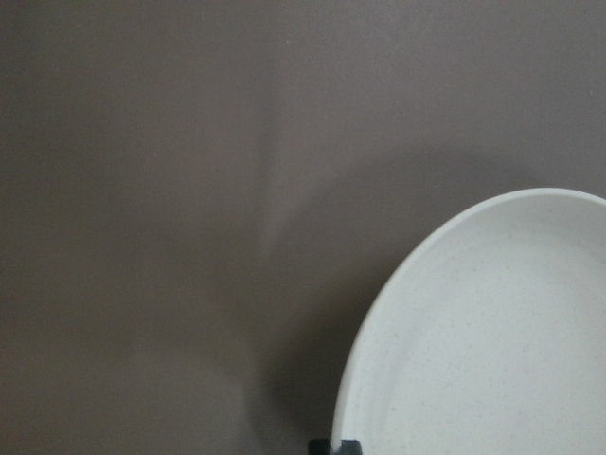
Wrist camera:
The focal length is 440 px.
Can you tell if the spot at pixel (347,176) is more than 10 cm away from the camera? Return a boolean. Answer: True
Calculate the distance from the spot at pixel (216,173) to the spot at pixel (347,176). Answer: 5.9 cm or so.
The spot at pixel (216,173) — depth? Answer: Estimated at 19.0 cm.
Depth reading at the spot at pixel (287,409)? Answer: 20.0 cm.
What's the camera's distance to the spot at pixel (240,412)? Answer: Somewhere near 19.5 cm.
